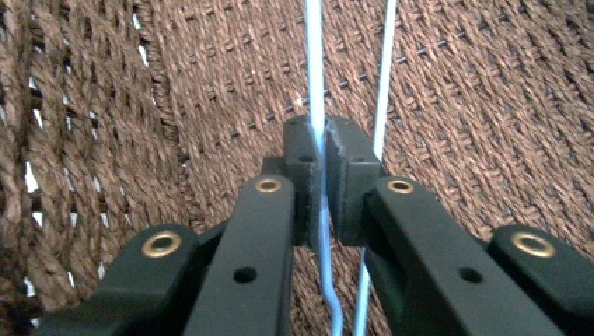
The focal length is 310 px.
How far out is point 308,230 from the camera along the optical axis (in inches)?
3.61

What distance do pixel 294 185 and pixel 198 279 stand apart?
0.037 metres

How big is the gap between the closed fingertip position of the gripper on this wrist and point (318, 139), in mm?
7

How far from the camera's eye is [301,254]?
0.152 m

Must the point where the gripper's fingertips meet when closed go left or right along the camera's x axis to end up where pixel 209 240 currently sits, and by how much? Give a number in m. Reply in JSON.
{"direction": "left", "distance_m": 0.024}

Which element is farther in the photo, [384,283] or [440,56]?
[440,56]

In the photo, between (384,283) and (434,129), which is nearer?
(384,283)

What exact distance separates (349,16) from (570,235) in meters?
0.163

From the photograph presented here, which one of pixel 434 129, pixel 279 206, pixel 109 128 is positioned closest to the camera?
pixel 279 206

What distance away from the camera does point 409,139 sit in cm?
16.1

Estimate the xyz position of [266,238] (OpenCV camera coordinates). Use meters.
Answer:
(-0.006, 0.014, 0.061)

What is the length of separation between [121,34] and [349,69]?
11.9cm

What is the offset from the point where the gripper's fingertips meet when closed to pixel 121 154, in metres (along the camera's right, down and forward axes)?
(-0.069, 0.000, 0.003)

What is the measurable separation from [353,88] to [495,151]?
3.19 inches

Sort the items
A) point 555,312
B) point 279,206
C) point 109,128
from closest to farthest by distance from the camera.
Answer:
point 555,312
point 279,206
point 109,128

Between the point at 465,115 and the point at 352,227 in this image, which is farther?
the point at 465,115

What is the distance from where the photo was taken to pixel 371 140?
0.163 metres

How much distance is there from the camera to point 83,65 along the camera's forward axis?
108mm

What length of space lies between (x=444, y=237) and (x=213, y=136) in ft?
0.438

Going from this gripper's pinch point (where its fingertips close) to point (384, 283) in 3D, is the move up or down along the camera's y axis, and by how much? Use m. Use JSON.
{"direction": "down", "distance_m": 0.033}

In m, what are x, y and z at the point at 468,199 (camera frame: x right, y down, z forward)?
(0.088, 0.016, 0.155)

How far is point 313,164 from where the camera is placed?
0.284ft

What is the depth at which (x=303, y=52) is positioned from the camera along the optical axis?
0.172 meters

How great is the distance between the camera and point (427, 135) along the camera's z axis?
0.161 metres

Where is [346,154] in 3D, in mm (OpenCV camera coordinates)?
(14, -4, 88)

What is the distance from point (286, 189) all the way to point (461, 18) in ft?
0.525

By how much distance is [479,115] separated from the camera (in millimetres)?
161
